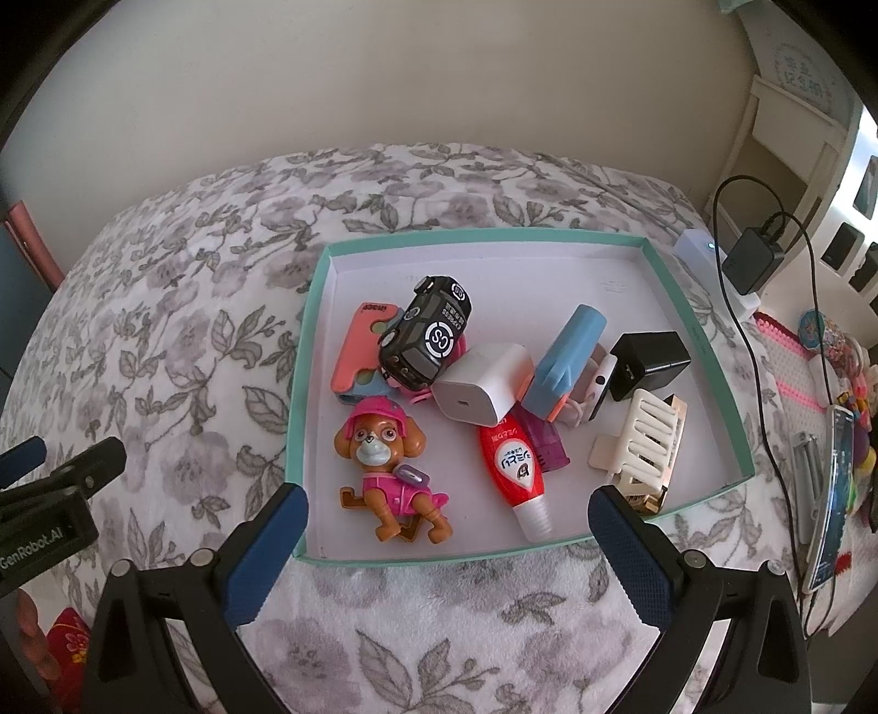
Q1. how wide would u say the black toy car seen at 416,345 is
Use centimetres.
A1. ~3.3 centimetres

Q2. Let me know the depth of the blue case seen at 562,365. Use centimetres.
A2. ~14.8 centimetres

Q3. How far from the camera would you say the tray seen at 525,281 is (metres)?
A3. ~0.260 metres

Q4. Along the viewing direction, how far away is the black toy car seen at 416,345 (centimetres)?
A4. ~16.4 centimetres

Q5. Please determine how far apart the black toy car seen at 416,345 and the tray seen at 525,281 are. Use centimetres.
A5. ~14.1 centimetres

